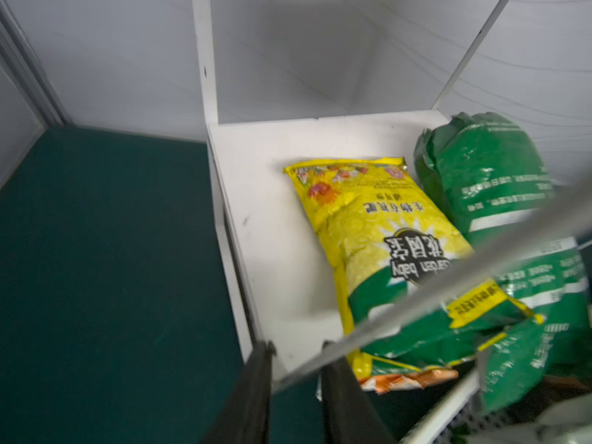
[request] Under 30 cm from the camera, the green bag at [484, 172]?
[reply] yes
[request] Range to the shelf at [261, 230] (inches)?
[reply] about 6.9 in
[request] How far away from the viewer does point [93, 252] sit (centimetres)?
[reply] about 31.7 cm
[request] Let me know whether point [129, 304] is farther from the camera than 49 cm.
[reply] no
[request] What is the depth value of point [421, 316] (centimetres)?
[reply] about 12.3 cm
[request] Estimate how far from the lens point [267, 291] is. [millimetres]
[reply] about 153 mm
